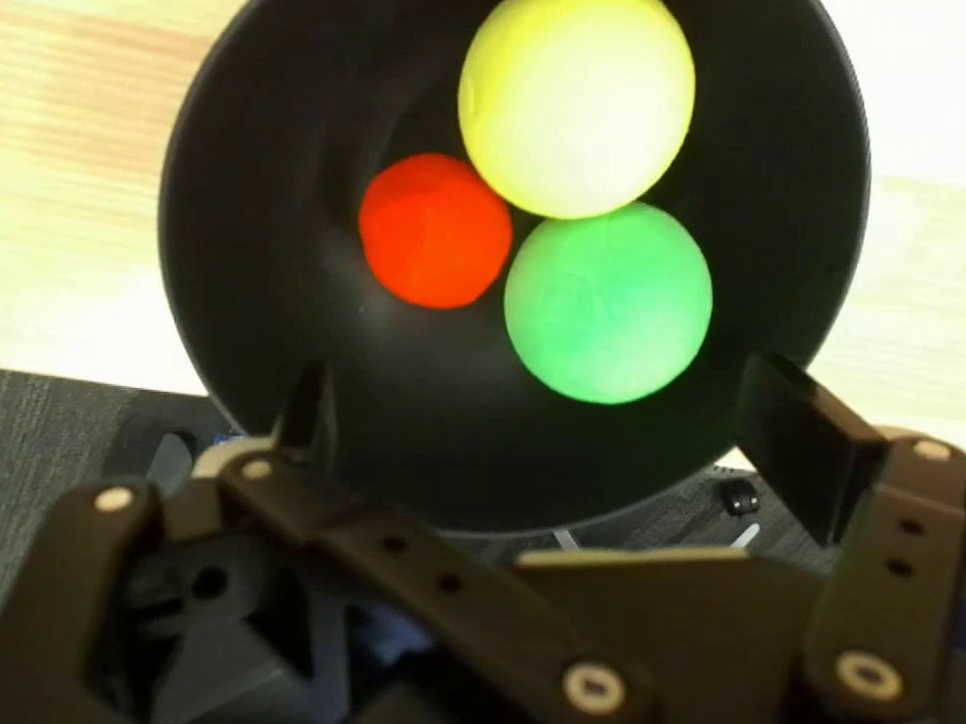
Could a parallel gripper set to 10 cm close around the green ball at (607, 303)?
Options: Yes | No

Yes

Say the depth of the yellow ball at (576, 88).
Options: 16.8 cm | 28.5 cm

16.8 cm

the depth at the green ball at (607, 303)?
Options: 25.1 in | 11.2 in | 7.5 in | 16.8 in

7.5 in

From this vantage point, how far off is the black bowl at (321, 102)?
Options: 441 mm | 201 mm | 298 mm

201 mm

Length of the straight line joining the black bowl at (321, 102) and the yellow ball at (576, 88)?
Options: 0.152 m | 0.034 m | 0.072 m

0.072 m

